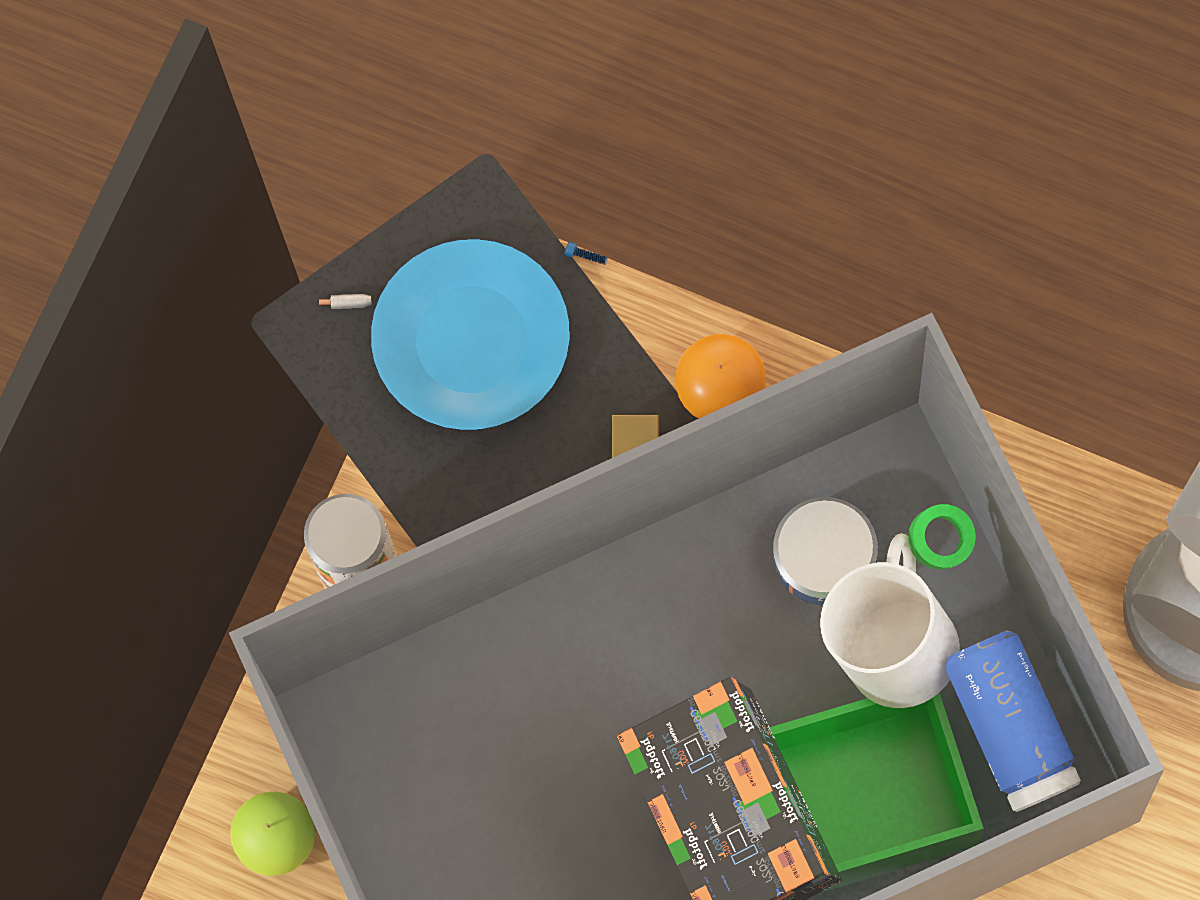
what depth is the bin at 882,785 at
~3.36 m

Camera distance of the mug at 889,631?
~3.32 m

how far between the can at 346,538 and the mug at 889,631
~0.44 m

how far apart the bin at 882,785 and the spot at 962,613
~0.16 m

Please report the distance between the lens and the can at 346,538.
~3.32 m

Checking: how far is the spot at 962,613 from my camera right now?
~3.40 m

